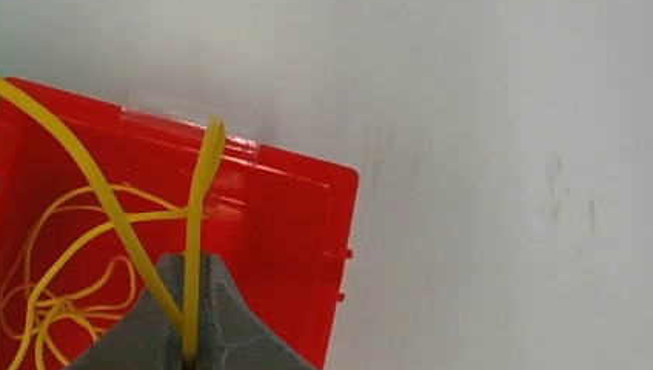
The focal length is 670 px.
**Which one is less deep in the scene, the point at (x=305, y=352) or the point at (x=410, y=284)? Reply in plain English.**
Between the point at (x=305, y=352) and the point at (x=410, y=284), the one that comes first in depth is the point at (x=305, y=352).

**How distant is the point at (x=470, y=228) from the point at (x=410, y=284), in inches? Reply in plain English.**
Between the point at (x=410, y=284) and the point at (x=470, y=228), the distance is 1.5 inches.

**Estimate the camera's range to the point at (x=393, y=336). Give it in inches. Reply in plain English.**
The scene depth at the point at (x=393, y=336) is 11.9 inches.

**Which has the larger distance to the camera, the point at (x=284, y=301) or the point at (x=159, y=273)? Reply in plain English.**
From the camera's viewpoint, the farther of the point at (x=284, y=301) and the point at (x=159, y=273) is the point at (x=284, y=301).

**How distant is the point at (x=507, y=346) from the point at (x=305, y=352), in inches? Reply in plain English.**
In the real scene, the point at (x=305, y=352) and the point at (x=507, y=346) are separated by 5.5 inches, point to point.

**How far back from the lens is the point at (x=507, y=346), in inches? Reply in plain English.**
The point at (x=507, y=346) is at a depth of 12.6 inches.

**What's the camera's distance to the point at (x=470, y=228), in inches? Reply in plain English.**
Measured from the camera, the point at (x=470, y=228) is 12.7 inches away.

